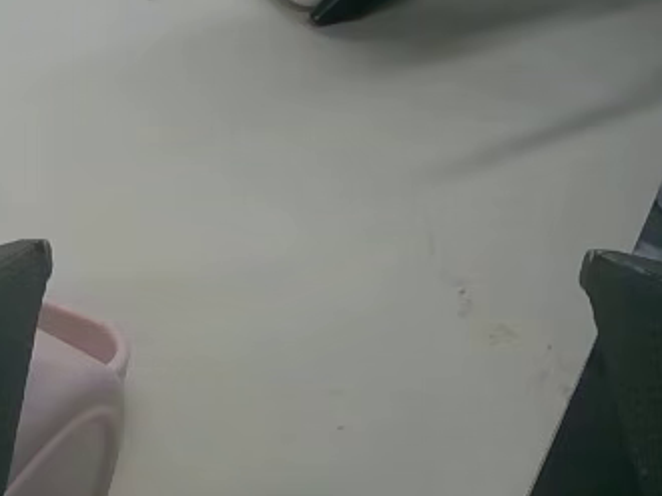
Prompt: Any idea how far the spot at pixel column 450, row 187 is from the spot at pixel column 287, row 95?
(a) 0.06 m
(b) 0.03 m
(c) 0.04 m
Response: a

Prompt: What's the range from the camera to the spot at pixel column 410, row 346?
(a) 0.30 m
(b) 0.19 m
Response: b

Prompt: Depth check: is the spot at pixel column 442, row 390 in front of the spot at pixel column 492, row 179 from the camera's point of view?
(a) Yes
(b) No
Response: a

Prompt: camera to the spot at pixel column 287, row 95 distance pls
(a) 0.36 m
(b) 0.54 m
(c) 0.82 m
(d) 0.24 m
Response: d

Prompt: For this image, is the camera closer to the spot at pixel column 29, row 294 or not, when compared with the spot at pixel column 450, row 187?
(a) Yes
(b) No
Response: a

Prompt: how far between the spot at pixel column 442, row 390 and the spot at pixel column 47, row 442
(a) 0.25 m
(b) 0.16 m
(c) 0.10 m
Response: c

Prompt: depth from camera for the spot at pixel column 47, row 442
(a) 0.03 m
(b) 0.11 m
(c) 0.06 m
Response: b

